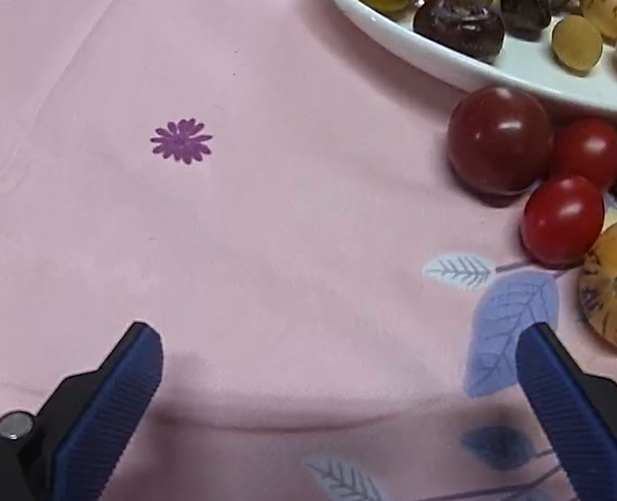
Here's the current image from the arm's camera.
1. quick check: the point at <43, 33> or the point at <9, 236> closer to cam? Tell me briefly.
The point at <9, 236> is nearer the lens.
2. depth check: the point at <545, 199> beyond the point at <115, 90>? Answer yes or no.
No.
3. From the camera's point of view, how much farther is the point at <298, 13> than the point at <275, 499>, in centimeters? Tell me briefly.
About 11.7 cm.
4. For this image, determine the depth of the point at <591, 103>. (in centimeters) Tell me briefly.
About 15.2 cm from the camera.
5. Straight-line distance, the point at <115, 90> to the point at <275, 499>, in centimeters? Tell me briefly.
Around 18.2 cm.
